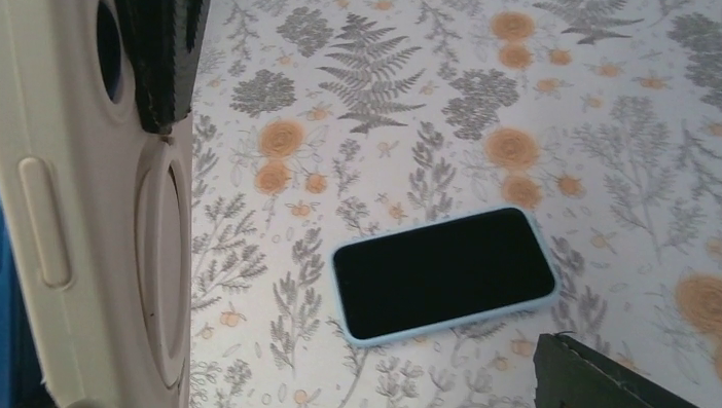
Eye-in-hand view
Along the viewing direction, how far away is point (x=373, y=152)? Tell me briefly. 37.7 cm.
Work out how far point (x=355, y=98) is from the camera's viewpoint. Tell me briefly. Approximately 40.6 cm.
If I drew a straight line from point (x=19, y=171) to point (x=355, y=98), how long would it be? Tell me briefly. Close to 36.5 cm.
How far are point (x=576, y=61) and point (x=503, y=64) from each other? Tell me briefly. Roughly 6.5 cm in a straight line.
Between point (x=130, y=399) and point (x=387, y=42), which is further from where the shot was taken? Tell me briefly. The farther one is point (x=387, y=42).
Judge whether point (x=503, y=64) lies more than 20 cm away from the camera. Yes
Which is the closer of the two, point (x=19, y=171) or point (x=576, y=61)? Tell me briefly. Point (x=19, y=171) is nearer the lens.
